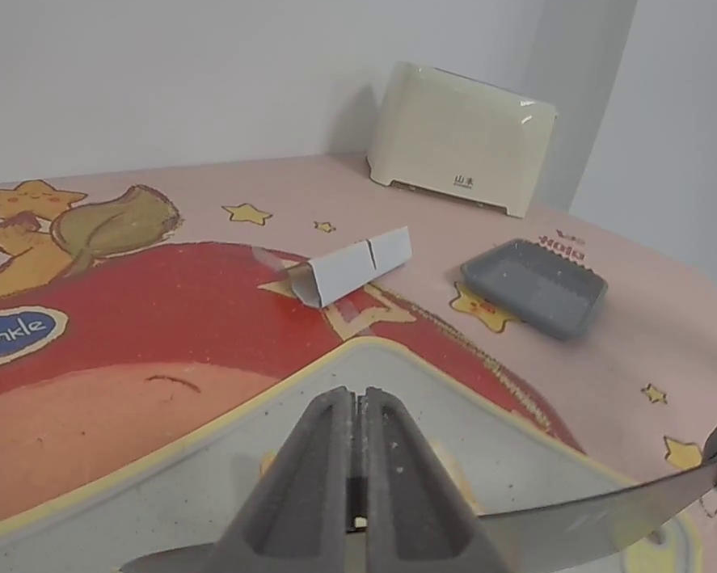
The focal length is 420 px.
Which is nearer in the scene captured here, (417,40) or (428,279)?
(428,279)

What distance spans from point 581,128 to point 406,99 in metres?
1.059

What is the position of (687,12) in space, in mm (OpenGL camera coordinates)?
(1017, 760, -896)

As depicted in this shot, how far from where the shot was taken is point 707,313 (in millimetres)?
428

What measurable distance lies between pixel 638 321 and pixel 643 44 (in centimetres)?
116.0

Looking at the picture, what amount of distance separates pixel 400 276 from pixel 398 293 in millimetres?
27

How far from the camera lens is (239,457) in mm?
157

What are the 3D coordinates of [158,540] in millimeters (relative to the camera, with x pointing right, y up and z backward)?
(-61, -83, -121)

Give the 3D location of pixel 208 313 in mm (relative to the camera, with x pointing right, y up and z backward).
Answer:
(-82, -16, -228)

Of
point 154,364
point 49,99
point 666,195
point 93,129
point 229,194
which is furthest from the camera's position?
point 666,195

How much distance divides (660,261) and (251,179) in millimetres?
600

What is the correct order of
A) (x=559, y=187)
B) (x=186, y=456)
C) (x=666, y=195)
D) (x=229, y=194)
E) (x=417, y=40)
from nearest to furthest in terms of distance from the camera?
1. (x=186, y=456)
2. (x=229, y=194)
3. (x=417, y=40)
4. (x=666, y=195)
5. (x=559, y=187)

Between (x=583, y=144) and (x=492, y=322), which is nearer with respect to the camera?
(x=492, y=322)

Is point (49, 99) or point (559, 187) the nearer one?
point (49, 99)

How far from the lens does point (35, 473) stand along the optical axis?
0.400 feet

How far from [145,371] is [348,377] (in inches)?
3.75

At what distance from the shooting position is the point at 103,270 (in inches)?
8.92

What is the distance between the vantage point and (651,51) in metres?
1.002

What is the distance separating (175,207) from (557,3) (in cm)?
145.8

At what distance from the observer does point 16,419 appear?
0.134 metres

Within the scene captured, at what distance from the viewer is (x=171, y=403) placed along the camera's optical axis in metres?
0.170

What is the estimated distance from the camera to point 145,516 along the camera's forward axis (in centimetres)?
12.6

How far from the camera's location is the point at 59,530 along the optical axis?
11.0 centimetres
